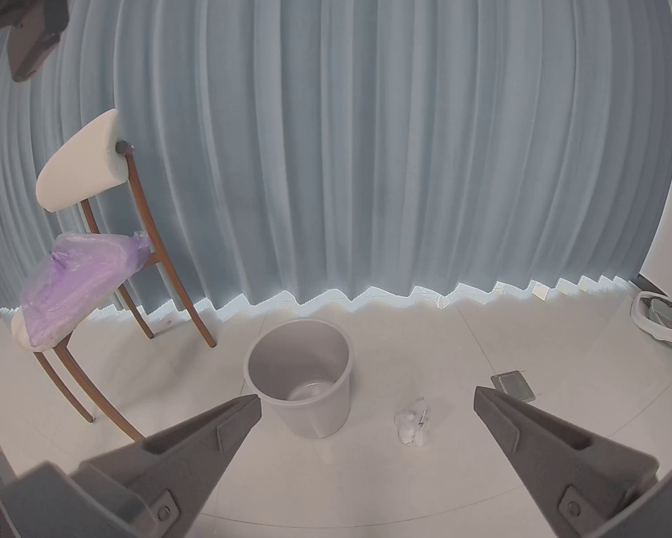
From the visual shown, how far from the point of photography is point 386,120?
62.8 cm

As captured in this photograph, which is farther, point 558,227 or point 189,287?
point 189,287

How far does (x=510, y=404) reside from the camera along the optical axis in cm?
6.0

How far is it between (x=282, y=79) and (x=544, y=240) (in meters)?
1.079

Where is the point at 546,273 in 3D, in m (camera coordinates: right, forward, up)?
(0.958, 0.799, -0.007)

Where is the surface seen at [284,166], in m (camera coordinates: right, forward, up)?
(-0.154, 0.655, 0.300)

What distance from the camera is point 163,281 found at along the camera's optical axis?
909 millimetres

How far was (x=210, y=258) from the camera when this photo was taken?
0.853 m

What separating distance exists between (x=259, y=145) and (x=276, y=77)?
22.3cm

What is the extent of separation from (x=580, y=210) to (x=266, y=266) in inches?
51.47

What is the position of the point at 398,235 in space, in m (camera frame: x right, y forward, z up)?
(0.219, 0.798, 0.122)

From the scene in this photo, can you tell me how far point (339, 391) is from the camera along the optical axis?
408mm

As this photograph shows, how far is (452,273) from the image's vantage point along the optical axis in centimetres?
84.6

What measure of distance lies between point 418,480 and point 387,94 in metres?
1.011

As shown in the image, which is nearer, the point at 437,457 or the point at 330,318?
the point at 437,457

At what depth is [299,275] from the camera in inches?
34.59

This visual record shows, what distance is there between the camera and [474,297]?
2.853 feet

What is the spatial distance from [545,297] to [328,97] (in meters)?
1.167

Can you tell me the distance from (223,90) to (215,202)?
1.220ft

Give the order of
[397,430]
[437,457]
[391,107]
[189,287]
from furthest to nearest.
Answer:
[189,287], [391,107], [397,430], [437,457]

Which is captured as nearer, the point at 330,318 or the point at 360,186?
the point at 360,186

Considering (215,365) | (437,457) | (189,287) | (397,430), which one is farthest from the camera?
(189,287)

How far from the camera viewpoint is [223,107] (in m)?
0.576
